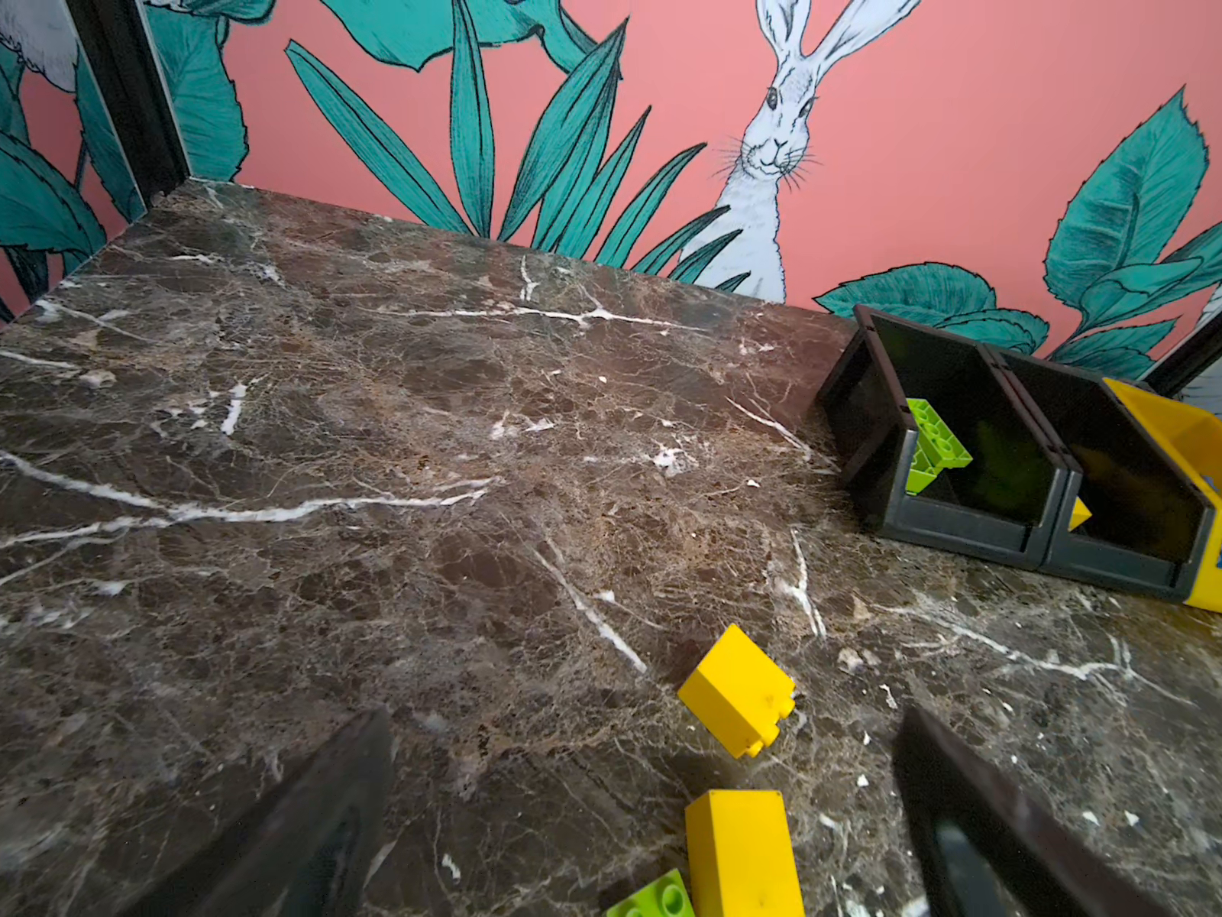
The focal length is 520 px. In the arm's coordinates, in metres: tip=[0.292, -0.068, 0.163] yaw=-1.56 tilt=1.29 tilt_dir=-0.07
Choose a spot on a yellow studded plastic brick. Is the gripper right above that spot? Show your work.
Yellow studded plastic brick: pixel (735, 692)
Spot straight below the gripper: (526, 889)
Error right in the picture ≈ 0.081 m
Error up in the picture ≈ 0.063 m
Picture right, in the arm's axes = (cos(yaw), sin(yaw)) = (cos(-1.56), sin(-1.56)) = (0.011, -1.000)
Picture up, in the arm's axes = (-sin(yaw), cos(yaw)) = (1.000, 0.011)
Move = error right × picture right + error up × picture up = 0.081 × (0.011, -1.000) + 0.063 × (1.000, 0.011) = (0.064, -0.080) m
Goal = tip + move = (0.292, -0.068) + (0.064, -0.080) = (0.356, -0.148) m
Distance to move = √(0.064² + (-0.080)²) = 0.102 m
Lined up (within 0.02 m)? 0.102 ≥ 0.02, so no
